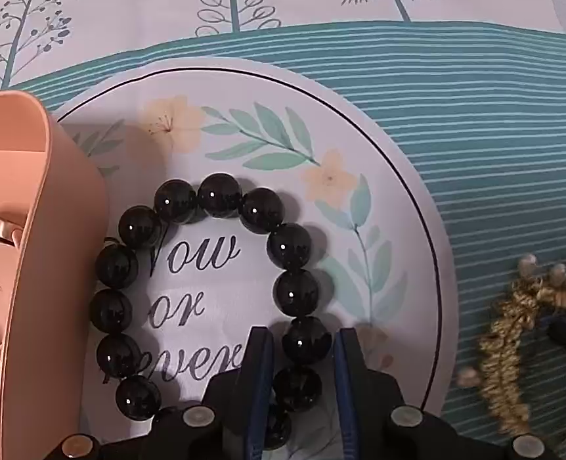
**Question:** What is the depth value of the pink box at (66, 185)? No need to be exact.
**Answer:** In camera coordinates, the pink box at (66, 185) has a depth of 11 centimeters.

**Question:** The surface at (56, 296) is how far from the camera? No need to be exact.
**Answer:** In this image, the depth of the surface at (56, 296) is roughly 11 centimeters.

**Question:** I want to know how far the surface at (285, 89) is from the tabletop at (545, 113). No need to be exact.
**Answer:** The 3D distance between the surface at (285, 89) and the tabletop at (545, 113) comes to 12 centimeters.

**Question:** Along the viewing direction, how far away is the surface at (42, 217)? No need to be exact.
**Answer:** Relative to the camera, the surface at (42, 217) sits at a depth of 10 centimeters.

